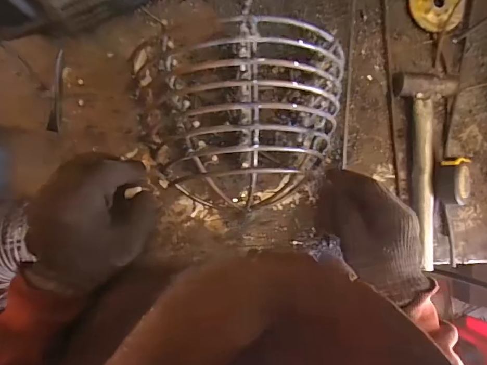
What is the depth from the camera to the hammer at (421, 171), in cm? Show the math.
Edges: (426, 74), (426, 271)
True span across the line of sight: about 25.3 cm
Span in the image = 271 - 74 = 197 px
Focal length: about 350 px
Depth = focal length * true span / span in the image = 350 * 25.3 / 197 = 44.9 cm
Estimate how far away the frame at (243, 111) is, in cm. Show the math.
Edges: (254, 15), (254, 208)
True span across the line of sight: about 20.6 cm
Span in the image = 208 - 15 = 193 px
Depth = focal length * true span / span in the image = 350 * 20.6 / 193 = 37.4 cm
